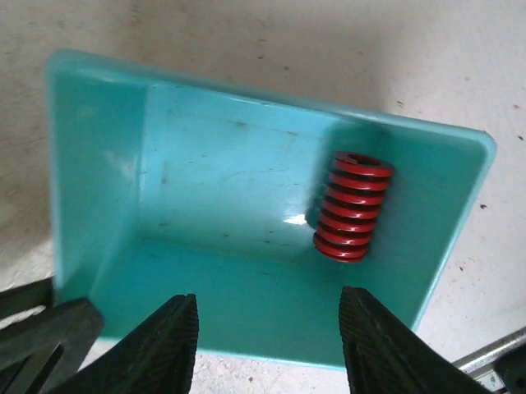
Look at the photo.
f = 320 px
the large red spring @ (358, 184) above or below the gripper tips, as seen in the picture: above
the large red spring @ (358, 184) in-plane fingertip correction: right by 4.4cm, then up by 1.0cm
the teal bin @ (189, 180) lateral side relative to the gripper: left
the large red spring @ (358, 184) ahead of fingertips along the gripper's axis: 6.6cm
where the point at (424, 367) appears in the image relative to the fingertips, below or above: below
